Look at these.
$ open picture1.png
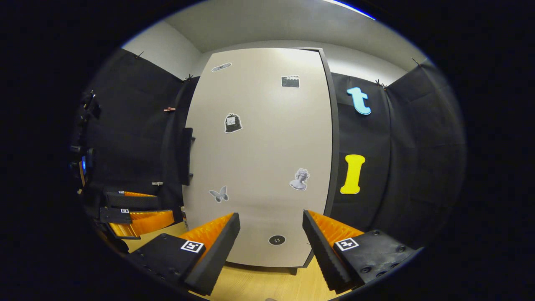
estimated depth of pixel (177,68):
90 cm.
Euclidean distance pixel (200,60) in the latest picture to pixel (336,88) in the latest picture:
146 cm.
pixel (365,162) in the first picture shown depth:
74 cm.
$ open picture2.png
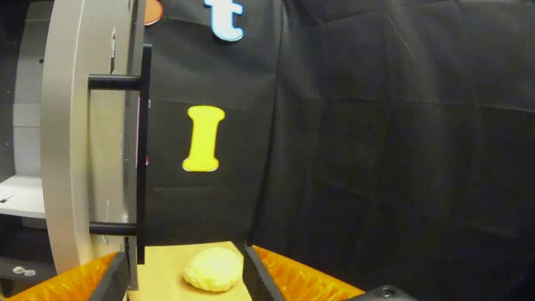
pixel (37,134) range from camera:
52 cm.
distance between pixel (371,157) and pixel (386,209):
20 cm.
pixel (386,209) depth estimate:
79 cm.
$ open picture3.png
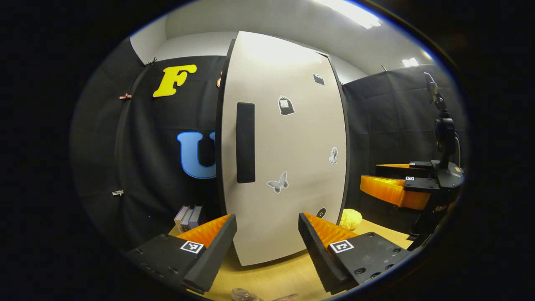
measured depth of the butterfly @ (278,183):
32 cm.
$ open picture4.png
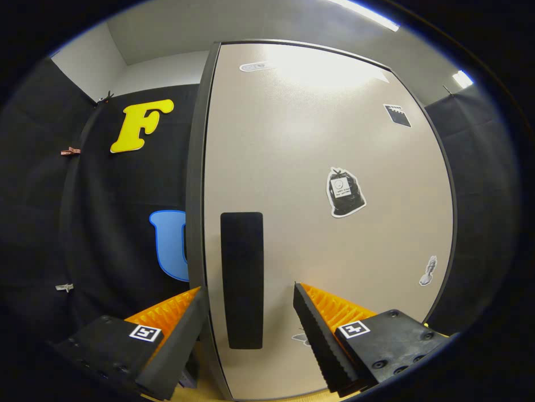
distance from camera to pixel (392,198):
17 cm.
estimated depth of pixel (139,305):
46 cm.
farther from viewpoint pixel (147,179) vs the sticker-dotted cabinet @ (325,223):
Pixel (147,179).
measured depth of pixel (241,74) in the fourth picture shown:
18 cm.
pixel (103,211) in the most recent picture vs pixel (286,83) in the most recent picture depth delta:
30 cm.
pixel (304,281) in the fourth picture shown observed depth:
15 cm.
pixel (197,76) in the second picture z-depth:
99 cm.
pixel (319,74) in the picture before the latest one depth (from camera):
34 cm.
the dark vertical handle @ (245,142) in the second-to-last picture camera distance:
30 cm.
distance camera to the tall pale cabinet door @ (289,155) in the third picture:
32 cm.
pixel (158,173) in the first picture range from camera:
74 cm.
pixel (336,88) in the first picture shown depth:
79 cm.
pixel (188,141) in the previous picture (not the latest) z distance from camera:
65 cm.
